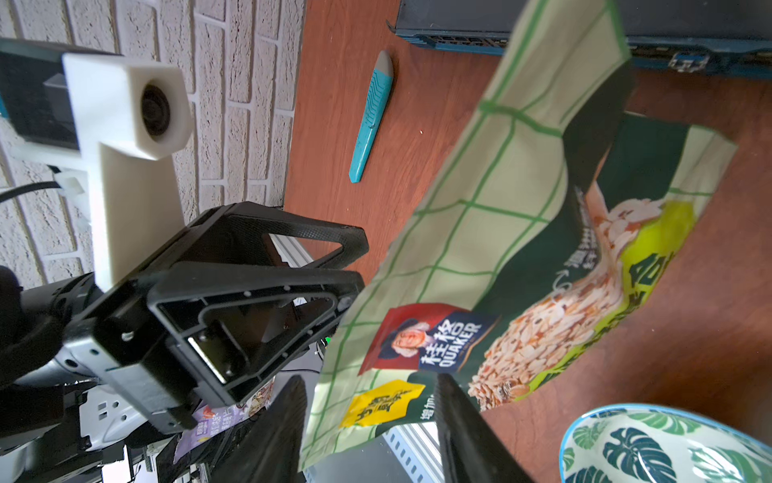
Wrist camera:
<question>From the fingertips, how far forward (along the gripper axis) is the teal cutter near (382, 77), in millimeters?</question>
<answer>316 mm.</answer>
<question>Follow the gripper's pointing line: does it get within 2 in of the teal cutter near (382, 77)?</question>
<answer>Nope.</answer>
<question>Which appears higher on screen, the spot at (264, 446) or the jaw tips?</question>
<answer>The jaw tips.</answer>
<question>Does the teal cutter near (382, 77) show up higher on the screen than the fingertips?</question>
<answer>Yep.</answer>
